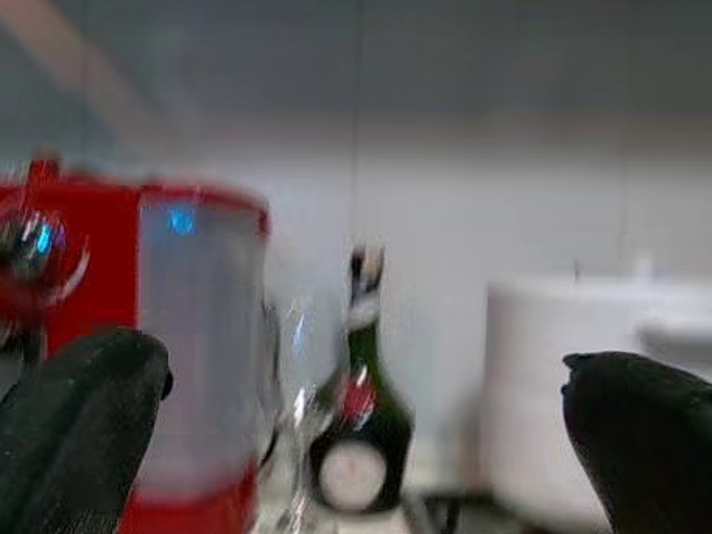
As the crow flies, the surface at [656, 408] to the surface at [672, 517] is 1.3 cm.
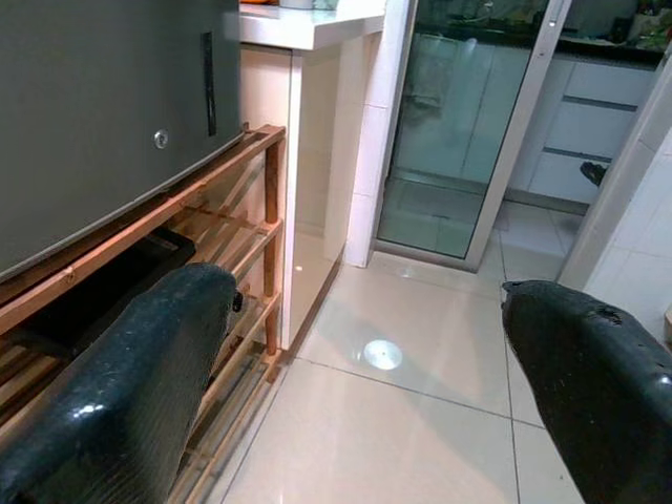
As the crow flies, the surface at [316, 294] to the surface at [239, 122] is 62.0 cm.
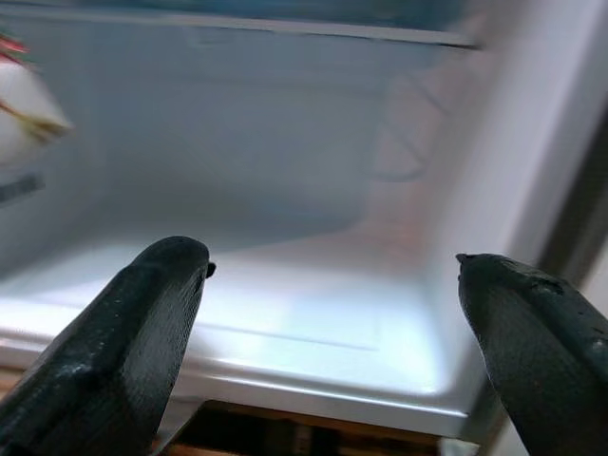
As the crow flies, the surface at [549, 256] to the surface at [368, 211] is 23.7 cm.
